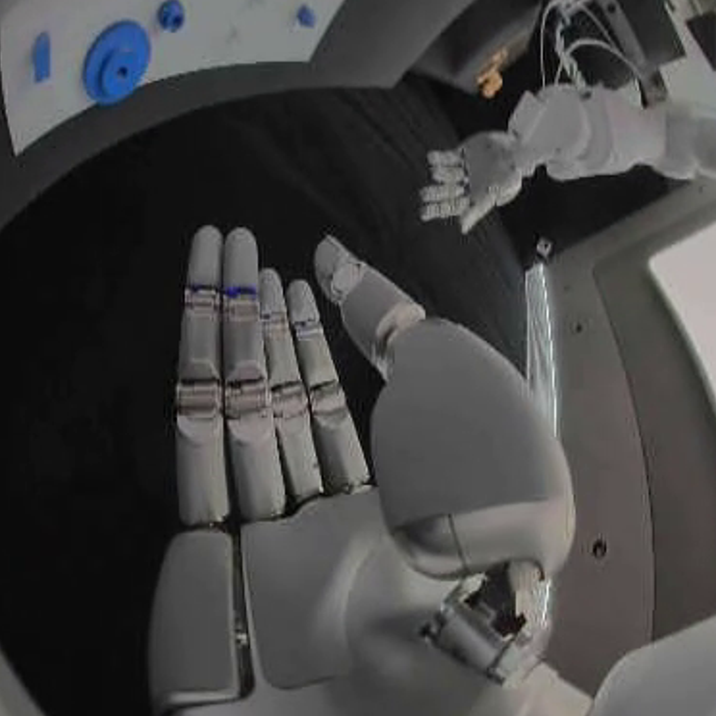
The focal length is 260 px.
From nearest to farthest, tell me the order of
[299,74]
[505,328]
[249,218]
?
[299,74], [249,218], [505,328]

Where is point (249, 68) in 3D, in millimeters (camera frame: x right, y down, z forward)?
(-139, -281, 226)

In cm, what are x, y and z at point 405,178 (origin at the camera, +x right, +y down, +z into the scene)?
(25.0, -78.2, 126.4)

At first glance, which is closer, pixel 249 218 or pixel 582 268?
pixel 249 218

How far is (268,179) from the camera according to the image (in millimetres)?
715

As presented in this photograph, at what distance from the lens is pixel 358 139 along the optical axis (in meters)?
1.073

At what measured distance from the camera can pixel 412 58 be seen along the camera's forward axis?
496 millimetres

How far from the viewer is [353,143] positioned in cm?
104.1

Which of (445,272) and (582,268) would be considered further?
(582,268)

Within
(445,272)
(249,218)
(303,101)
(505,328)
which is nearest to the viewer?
(249,218)

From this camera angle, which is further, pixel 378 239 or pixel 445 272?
pixel 445 272

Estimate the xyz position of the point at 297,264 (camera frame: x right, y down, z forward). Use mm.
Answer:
(-181, -219, 739)

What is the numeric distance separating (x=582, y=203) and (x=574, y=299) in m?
0.892

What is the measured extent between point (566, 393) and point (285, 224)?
5.817 feet

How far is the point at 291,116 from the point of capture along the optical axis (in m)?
0.828

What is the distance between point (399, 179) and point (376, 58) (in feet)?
2.856

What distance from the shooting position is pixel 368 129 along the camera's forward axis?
115.1 cm

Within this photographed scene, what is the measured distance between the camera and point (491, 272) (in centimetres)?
170.9

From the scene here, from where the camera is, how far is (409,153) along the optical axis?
1374 millimetres

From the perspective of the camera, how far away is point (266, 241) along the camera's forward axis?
681 mm

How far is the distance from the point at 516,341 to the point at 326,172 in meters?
1.645

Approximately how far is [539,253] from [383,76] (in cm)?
255.9

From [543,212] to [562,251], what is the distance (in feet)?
1.213
